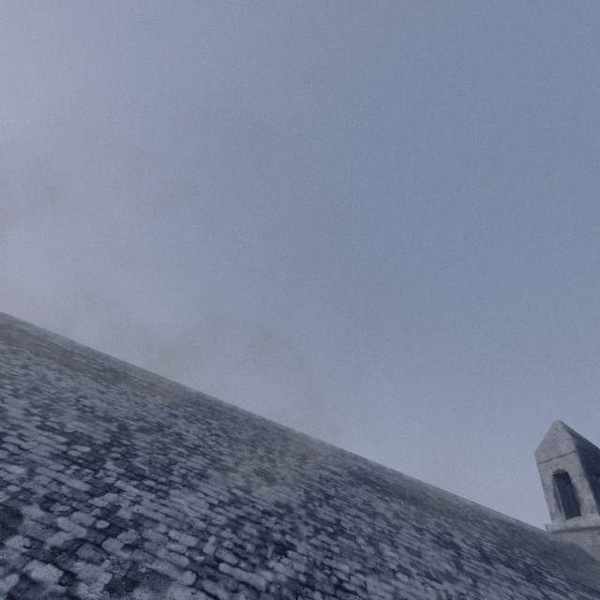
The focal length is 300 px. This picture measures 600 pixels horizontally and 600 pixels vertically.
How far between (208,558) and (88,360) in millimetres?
7011

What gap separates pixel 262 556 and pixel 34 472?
3446mm

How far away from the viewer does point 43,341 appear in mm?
8734

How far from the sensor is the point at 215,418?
8.16 meters

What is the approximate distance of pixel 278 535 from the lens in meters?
4.78

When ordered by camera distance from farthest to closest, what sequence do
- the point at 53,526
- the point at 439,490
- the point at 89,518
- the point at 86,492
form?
the point at 439,490, the point at 86,492, the point at 89,518, the point at 53,526

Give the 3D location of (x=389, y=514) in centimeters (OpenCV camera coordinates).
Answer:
(198, 475, 665)

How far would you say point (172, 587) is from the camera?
135 inches

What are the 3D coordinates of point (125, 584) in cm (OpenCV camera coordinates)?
(-191, 311, 328)

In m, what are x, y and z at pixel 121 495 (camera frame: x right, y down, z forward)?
(-2.63, 2.87, 4.41)

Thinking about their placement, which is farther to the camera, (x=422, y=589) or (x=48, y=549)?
(x=422, y=589)

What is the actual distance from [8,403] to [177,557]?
4413 millimetres

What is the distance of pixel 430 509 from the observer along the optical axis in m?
7.59

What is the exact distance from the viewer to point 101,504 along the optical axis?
13.5ft

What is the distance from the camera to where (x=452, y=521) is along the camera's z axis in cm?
738

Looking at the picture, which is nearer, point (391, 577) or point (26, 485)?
point (26, 485)

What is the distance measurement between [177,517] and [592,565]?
10.7 metres

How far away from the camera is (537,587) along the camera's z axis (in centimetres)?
602

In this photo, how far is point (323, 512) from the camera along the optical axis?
19.1 ft

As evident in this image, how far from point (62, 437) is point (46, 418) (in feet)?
2.24

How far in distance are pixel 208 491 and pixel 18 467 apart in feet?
9.01

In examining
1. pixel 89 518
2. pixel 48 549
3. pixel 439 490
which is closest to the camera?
pixel 48 549
